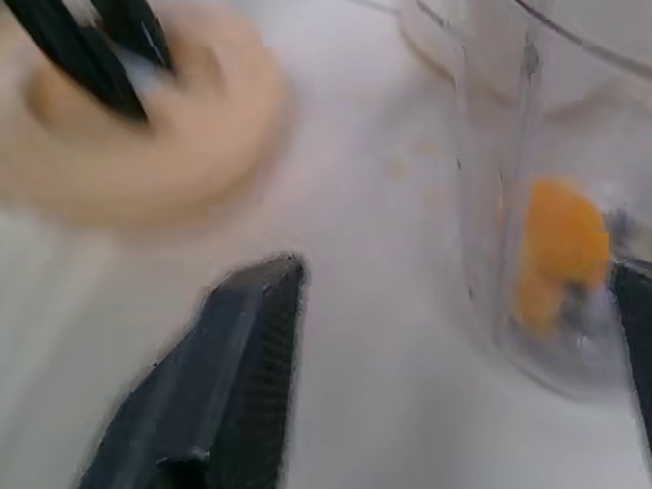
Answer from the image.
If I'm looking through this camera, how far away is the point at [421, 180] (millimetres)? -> The camera sees the point at [421, 180] at a depth of 303 millimetres.
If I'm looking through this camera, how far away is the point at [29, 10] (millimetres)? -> The camera sees the point at [29, 10] at a depth of 234 millimetres.
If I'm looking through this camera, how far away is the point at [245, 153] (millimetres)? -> The camera sees the point at [245, 153] at a depth of 284 millimetres.
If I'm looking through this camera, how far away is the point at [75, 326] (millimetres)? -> The camera sees the point at [75, 326] at a depth of 264 millimetres.
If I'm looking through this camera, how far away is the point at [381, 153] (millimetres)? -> The camera sees the point at [381, 153] at a depth of 314 millimetres.
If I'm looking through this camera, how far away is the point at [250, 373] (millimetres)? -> The camera sees the point at [250, 373] at a depth of 71 millimetres.
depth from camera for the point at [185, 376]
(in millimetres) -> In camera coordinates, the point at [185, 376] has a depth of 66 millimetres.
